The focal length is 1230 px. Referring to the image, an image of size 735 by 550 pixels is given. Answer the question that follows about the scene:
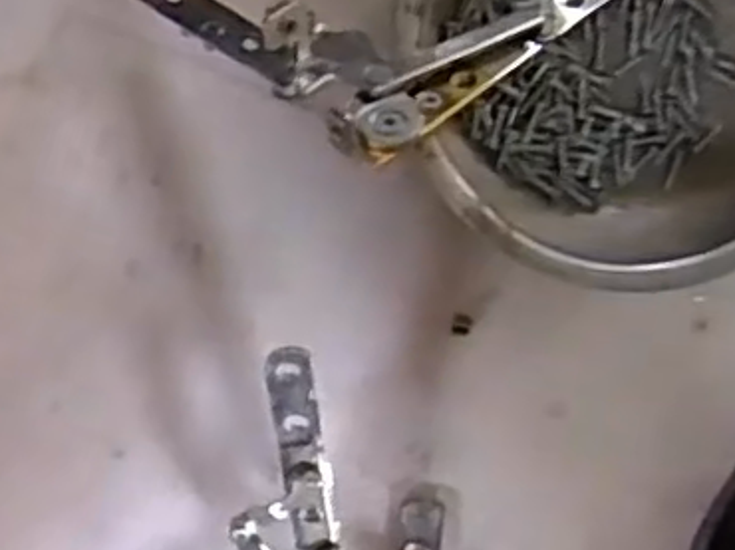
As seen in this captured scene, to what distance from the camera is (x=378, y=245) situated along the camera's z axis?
20.54 inches

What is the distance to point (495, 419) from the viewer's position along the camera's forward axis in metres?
0.543

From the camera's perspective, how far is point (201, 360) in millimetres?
530

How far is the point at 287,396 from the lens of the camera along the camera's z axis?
1.572 ft

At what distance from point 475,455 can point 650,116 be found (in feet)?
0.544

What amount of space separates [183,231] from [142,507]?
0.120 metres

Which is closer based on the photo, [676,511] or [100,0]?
[100,0]

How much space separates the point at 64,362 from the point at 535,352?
0.666ft

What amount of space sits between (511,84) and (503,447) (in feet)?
0.526

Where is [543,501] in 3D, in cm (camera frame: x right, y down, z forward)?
(7.9, 10.2, 55.7)

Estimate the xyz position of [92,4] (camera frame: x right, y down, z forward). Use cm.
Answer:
(-11.4, -11.2, 50.4)

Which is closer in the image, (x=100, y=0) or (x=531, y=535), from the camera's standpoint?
(x=100, y=0)

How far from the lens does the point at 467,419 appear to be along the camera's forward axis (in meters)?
0.542

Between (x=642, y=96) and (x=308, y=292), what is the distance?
164mm

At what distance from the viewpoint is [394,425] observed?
540 mm

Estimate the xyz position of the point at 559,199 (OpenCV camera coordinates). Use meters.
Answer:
(0.081, -0.032, 0.518)

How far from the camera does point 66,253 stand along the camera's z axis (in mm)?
520

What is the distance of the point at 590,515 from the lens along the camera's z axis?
562mm

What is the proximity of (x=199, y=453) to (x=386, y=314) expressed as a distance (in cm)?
10.0

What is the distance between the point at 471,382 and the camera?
0.536m
